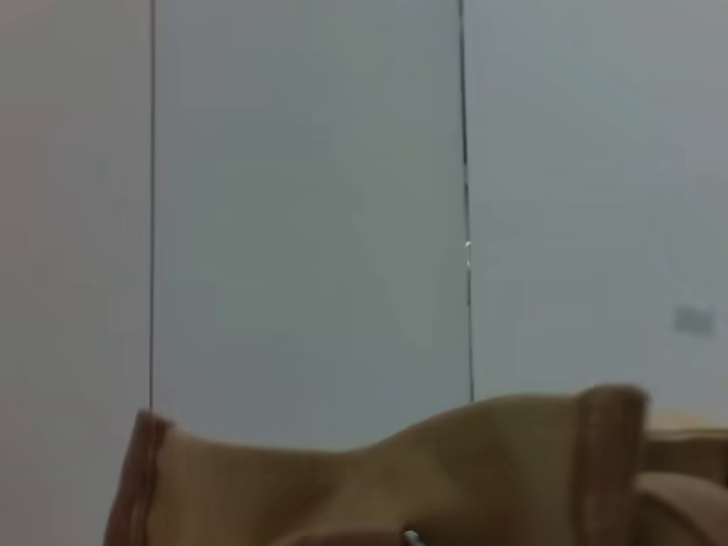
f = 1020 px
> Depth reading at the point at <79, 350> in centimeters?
about 61.5 centimetres
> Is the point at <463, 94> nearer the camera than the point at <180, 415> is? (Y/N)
N
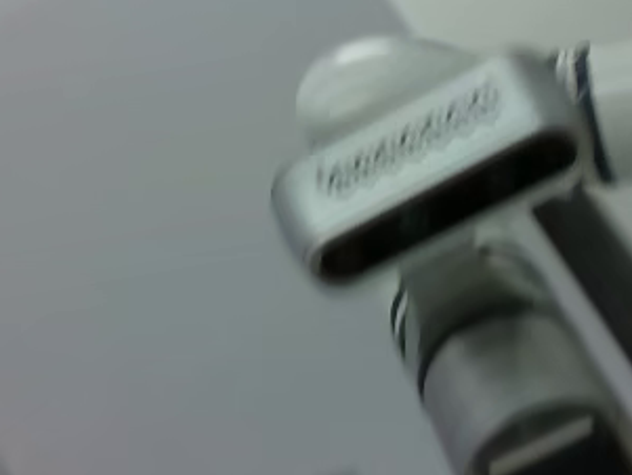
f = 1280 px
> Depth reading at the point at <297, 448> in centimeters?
about 87.9 centimetres
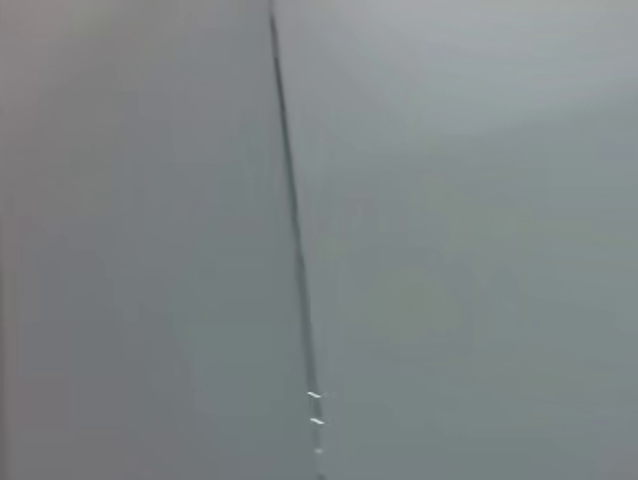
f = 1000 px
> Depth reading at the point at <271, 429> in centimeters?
about 98.0 centimetres
